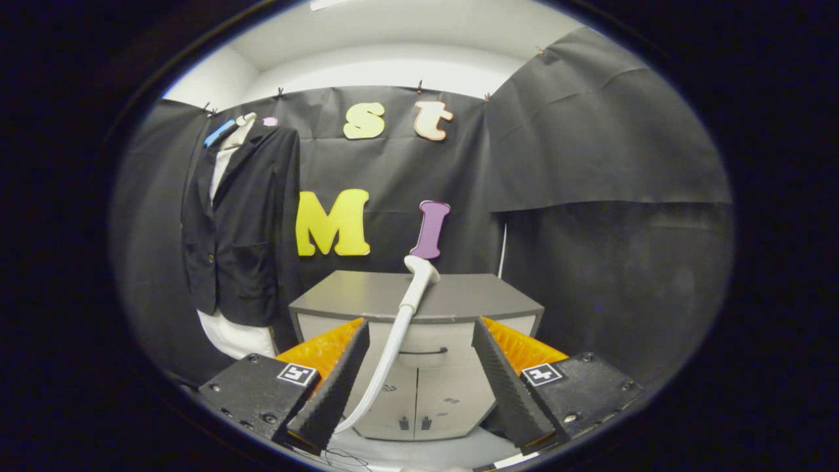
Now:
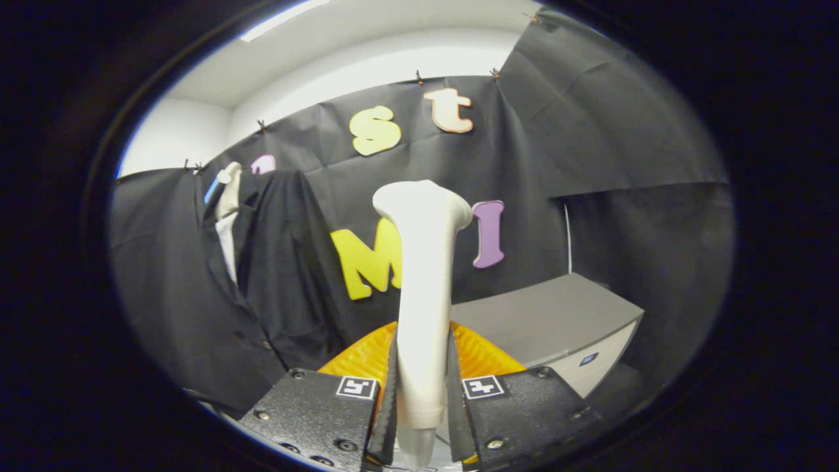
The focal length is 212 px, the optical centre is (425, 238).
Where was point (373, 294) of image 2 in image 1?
[315, 254]
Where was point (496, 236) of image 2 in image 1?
[436, 234]
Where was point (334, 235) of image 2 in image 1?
[302, 193]
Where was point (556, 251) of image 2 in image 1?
[486, 259]
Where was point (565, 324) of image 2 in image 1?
[456, 299]
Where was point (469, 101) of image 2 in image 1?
[451, 116]
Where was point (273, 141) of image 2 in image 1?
[282, 108]
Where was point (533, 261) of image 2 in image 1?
[461, 263]
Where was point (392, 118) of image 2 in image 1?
[382, 114]
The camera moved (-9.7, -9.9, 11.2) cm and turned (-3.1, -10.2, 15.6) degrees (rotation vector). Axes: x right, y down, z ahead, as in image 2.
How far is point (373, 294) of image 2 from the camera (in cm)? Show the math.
Same point in image 1: (315, 254)
Lens distortion: too large to triangulate
Depth by eye ≈ 78.1 cm
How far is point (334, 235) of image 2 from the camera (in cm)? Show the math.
Same point in image 1: (302, 193)
Lens distortion: too large to triangulate
Depth by eye ≈ 74.6 cm
